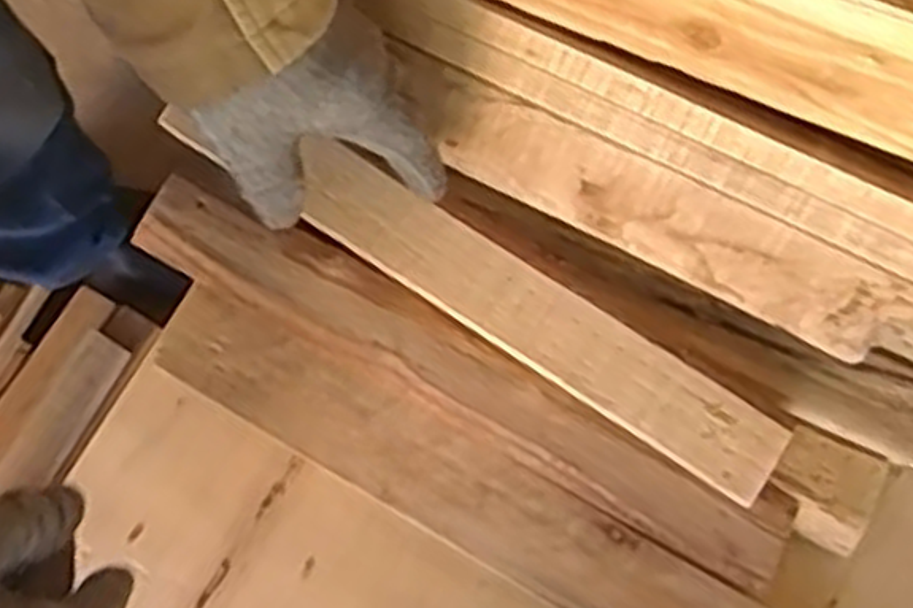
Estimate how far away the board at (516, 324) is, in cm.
56.0
